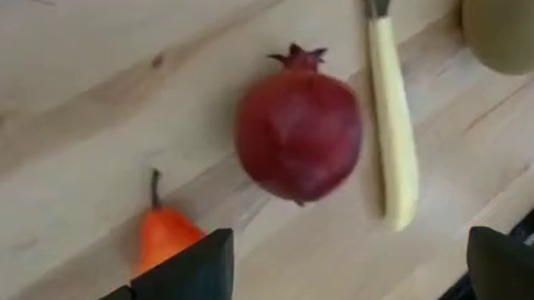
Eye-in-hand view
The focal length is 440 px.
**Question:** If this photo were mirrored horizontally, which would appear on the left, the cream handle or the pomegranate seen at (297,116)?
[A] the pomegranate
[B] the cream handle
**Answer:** B

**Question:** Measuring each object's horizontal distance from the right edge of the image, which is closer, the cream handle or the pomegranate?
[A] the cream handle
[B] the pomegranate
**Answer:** A

